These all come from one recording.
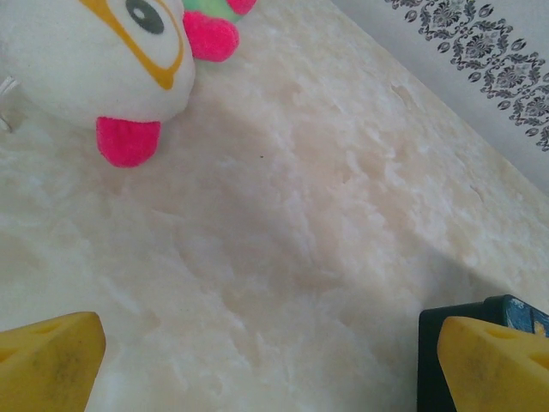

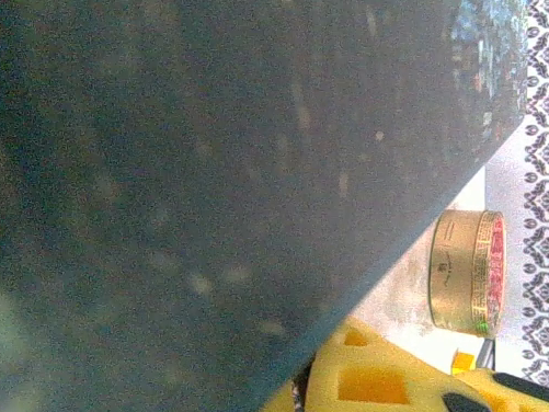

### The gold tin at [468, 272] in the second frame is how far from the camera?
The distance between the lens and the gold tin at [468, 272] in the second frame is 0.295 m.

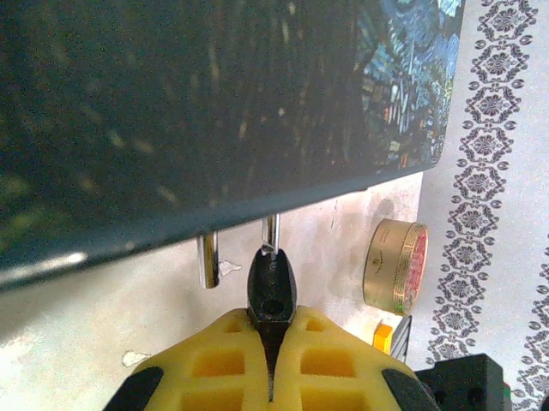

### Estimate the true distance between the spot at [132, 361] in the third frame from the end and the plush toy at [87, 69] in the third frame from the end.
The plush toy at [87, 69] in the third frame from the end lies at a distance from the spot at [132, 361] in the third frame from the end of about 0.157 m.

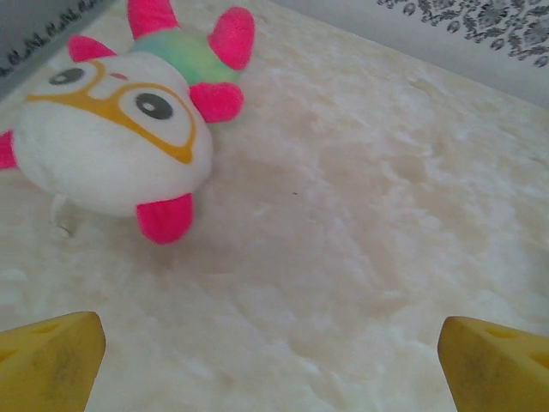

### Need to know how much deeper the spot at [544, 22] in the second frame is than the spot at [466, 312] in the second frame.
From the camera, the spot at [544, 22] in the second frame is more distant than the spot at [466, 312] in the second frame by 0.192 m.

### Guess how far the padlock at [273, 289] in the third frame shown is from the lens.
The padlock at [273, 289] in the third frame shown appears at a camera distance of 0.087 m.

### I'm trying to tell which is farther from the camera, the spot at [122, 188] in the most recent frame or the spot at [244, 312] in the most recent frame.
In terms of distance to the camera, between the spot at [122, 188] in the most recent frame and the spot at [244, 312] in the most recent frame the larger belongs to the spot at [244, 312] in the most recent frame.

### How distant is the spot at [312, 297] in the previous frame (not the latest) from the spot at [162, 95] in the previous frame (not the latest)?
Straight-line distance, the spot at [162, 95] in the previous frame (not the latest) to the spot at [312, 297] in the previous frame (not the latest): 0.215 m.

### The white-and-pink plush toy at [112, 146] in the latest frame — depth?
The estimated depth of the white-and-pink plush toy at [112, 146] in the latest frame from the camera is 0.185 m.

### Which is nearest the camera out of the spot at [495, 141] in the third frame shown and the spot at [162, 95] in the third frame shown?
Looking at the spot at [495, 141] in the third frame shown and the spot at [162, 95] in the third frame shown, the camera sits closer to the spot at [162, 95] in the third frame shown.

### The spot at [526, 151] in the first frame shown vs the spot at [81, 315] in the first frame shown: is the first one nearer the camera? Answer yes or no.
no

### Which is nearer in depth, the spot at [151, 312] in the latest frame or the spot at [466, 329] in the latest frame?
Of the two, the spot at [151, 312] in the latest frame and the spot at [466, 329] in the latest frame, the one nearest the camera is the spot at [466, 329] in the latest frame.

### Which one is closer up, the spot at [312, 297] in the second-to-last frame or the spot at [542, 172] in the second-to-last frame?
Measured from the camera, the closer of the spot at [312, 297] in the second-to-last frame and the spot at [542, 172] in the second-to-last frame is the spot at [312, 297] in the second-to-last frame.

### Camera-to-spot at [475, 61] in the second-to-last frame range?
The spot at [475, 61] in the second-to-last frame appears at a camera distance of 0.511 m.

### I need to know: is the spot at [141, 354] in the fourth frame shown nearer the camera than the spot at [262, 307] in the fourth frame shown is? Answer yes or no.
yes

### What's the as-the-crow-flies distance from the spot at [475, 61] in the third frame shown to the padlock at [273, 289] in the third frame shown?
From the spot at [475, 61] in the third frame shown to the padlock at [273, 289] in the third frame shown it is 0.583 m.

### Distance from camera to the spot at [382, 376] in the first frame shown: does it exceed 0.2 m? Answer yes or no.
yes

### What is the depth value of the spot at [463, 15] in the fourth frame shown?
By my estimate, the spot at [463, 15] in the fourth frame shown is 0.403 m from the camera.

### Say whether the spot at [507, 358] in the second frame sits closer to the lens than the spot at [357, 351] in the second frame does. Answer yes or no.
no

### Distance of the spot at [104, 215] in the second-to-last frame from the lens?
In camera coordinates, the spot at [104, 215] in the second-to-last frame has a depth of 0.037 m.

